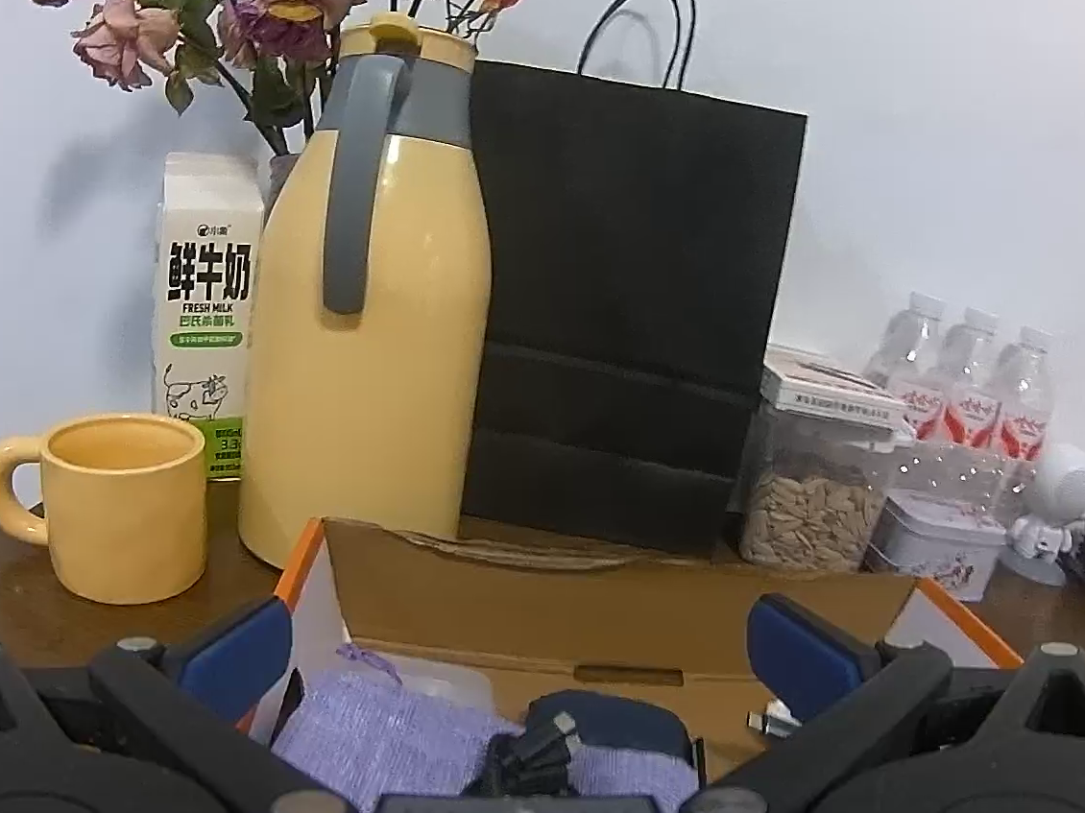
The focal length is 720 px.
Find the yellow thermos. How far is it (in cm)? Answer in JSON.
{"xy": [373, 319], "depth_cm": 35.2}
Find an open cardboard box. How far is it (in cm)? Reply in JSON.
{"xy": [621, 607], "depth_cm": 33.9}
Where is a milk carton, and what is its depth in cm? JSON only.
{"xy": [207, 301], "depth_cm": 45.0}
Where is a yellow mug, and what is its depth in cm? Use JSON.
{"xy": [118, 503], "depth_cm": 31.1}
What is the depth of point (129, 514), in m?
0.315
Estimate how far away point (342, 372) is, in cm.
35.9
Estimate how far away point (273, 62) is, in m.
0.454
